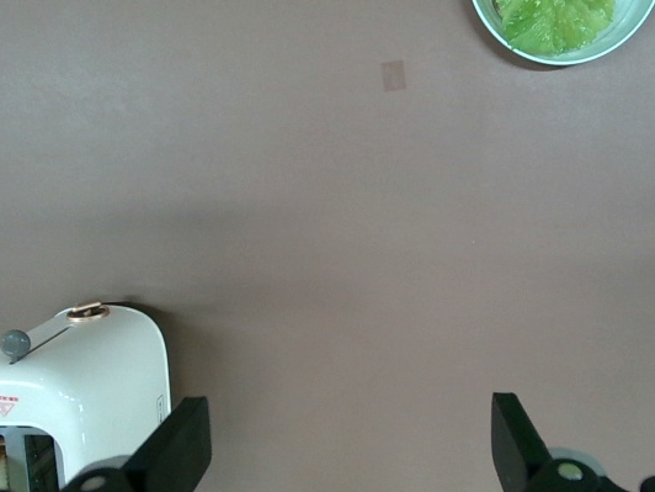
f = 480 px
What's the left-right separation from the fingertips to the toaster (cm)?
left 25.8 cm
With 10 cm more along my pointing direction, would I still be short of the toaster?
yes
